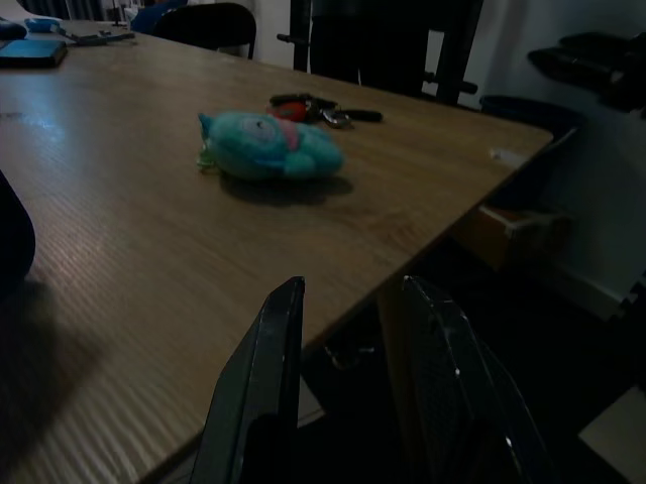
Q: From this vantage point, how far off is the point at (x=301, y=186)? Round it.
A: I'd say 12 in.
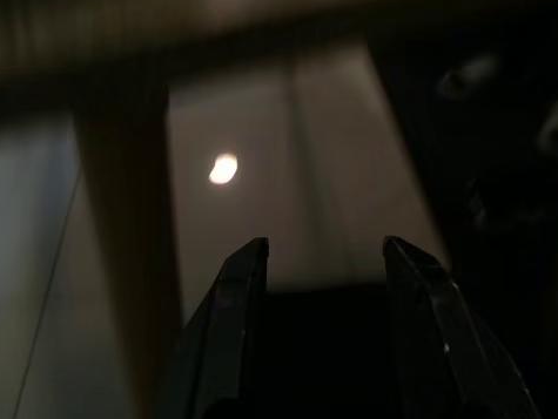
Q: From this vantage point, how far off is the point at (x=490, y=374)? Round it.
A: I'd say 3 in.
